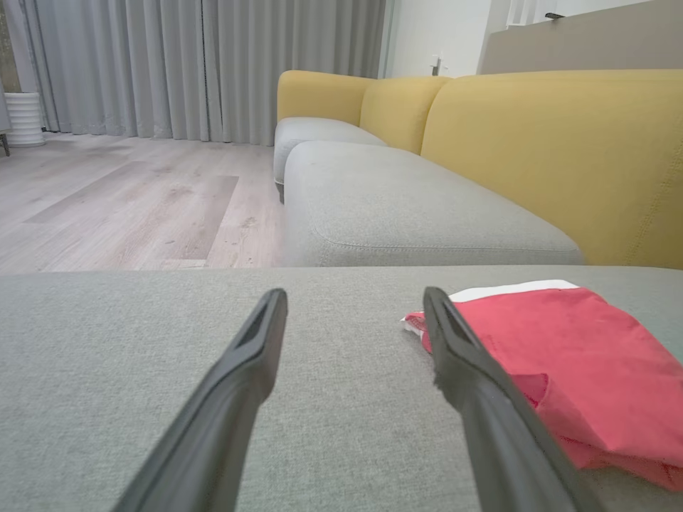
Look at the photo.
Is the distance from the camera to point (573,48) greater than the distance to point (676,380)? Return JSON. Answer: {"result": true}
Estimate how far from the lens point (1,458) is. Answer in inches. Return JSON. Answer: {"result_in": 6.3}
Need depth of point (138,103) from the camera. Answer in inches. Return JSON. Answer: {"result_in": 122.7}
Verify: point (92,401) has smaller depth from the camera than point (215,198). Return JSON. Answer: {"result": true}
